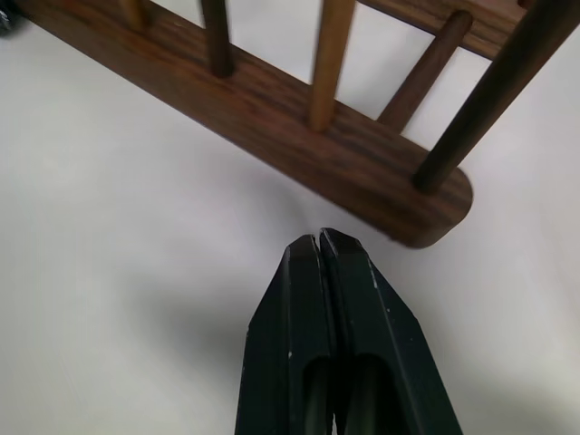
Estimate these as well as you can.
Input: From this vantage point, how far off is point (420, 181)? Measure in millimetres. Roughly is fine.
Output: approx. 107 millimeters
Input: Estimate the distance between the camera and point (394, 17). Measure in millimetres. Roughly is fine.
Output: approx. 181 millimeters
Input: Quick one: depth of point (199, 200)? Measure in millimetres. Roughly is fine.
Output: approx. 126 millimeters
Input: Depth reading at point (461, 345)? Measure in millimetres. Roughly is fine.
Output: approx. 110 millimeters
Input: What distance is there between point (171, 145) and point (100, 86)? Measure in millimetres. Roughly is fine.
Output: approx. 42 millimeters
